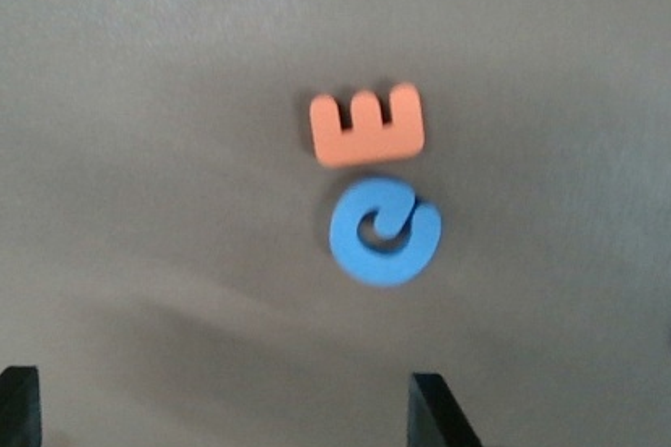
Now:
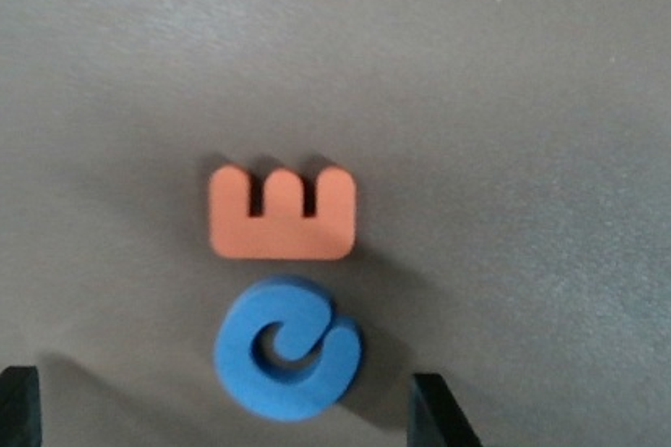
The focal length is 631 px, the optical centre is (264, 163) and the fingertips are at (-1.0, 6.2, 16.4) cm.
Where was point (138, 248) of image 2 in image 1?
[258, 168]
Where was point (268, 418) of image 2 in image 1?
[376, 285]
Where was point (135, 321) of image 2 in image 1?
[264, 223]
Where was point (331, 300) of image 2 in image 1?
[413, 188]
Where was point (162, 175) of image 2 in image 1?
[267, 111]
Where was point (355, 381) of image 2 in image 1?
[439, 250]
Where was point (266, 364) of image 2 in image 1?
[370, 243]
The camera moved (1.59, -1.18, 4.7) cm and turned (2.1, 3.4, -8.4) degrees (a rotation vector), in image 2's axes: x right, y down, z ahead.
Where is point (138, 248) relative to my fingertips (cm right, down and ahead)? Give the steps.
Same point in image 1: (258, 168)
Lens distortion: small
Corrected for the turn = (258, 168) rotated by (-2.1, -3.4, 8.4) degrees = (218, 187)
Shift in x = 218 - 138 = 80 px
Pixels from centre = 218 - 264 = -46 px
Depth = (focal length · move right - pixels from centre · move ahead) / shift = (631 · 1.59 - (-46) · 4.7) / 80 = (1003.29 - (-216.2)) / 80 = 1219.49 / 80 = 15.2 cm
Right of the camera = (x - centre x) · depth / focal length = (138 - 264) · 15.2 / 631 = -3.0 cm
Down from the camera = (y - centre y) · depth / focal length = (248 - 163) · 15.2 / 631 = 2.0 cm
From the fingertips = (right, down, depth) - fingertips = (-3.0, 2.0, 15.2) - (-1.0, 6.2, 16.4) = (-2.0, -4.2, -1.2) cm
Between the fingers? no
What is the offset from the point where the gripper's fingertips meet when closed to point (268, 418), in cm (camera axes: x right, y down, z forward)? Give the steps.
Same point in image 1: (376, 285)
Lens distortion: small
Corrected for the turn = (376, 285) rotated by (-2.1, -3.4, 8.4) degrees = (318, 320)
Shift in y = 320 - 418 = -98 px
Pixels from centre = 320 - 163 = 157 px
Depth = (focal length · move down - pixels from centre · move ahead) / shift = (631 · (-1.18) - 157 · 4.7) / (-98) = (-744.58 - 737.9) / (-98) = -1482.48 / (-98) = 15.1 cm
Right of the camera = (x - centre x) · depth / focal length = (268 - 264) · 15.1 / 631 = 0.1 cm
Down from the camera = (y - centre y) · depth / focal length = (418 - 163) · 15.1 / 631 = 6.1 cm
From the fingertips = (right, down, depth) - fingertips = (0.1, 6.1, 15.1) - (-1.0, 6.2, 16.4) = (1.1, -0.1, -1.3) cm
Between the fingers? yes
